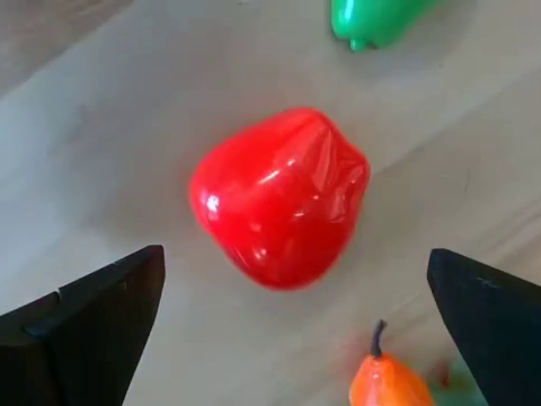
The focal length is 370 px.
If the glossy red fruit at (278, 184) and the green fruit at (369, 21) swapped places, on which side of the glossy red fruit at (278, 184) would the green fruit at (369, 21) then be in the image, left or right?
left
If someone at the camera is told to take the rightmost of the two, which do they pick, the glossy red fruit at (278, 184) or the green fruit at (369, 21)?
the green fruit
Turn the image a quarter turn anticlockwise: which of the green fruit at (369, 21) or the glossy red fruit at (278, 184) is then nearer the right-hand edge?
the glossy red fruit
